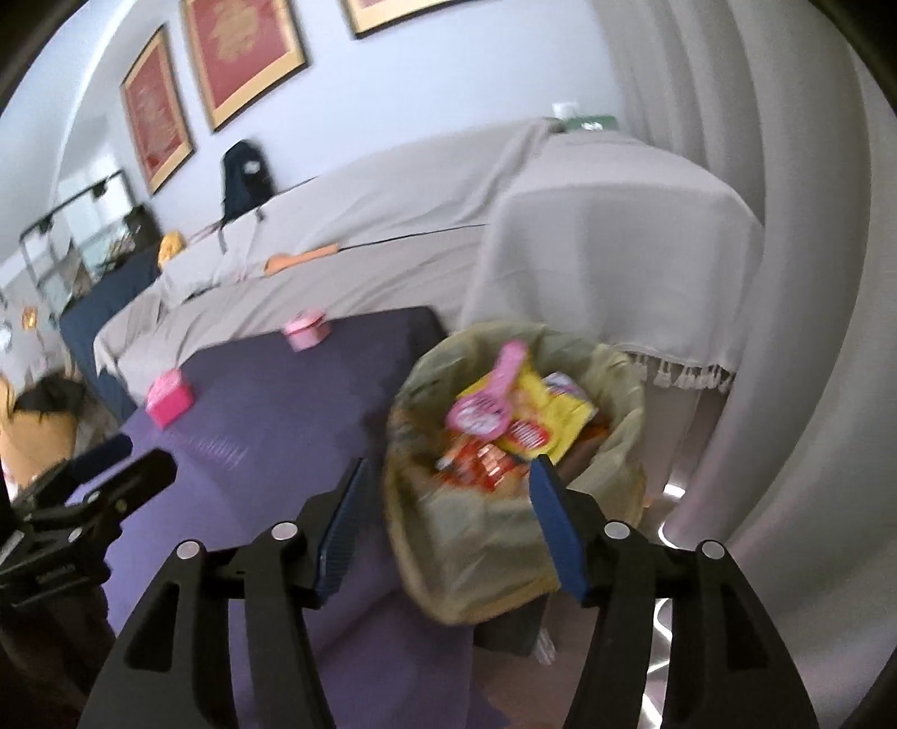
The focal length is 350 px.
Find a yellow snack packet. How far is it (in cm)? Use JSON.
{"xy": [546, 424], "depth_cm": 28.0}
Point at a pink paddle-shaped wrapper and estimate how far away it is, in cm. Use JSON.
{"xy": [484, 414], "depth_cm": 29.2}
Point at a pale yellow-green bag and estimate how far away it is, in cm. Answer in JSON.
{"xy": [471, 553], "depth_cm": 20.6}
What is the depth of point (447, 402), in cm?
34.2
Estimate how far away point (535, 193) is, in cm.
30.4
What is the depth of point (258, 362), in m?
0.480
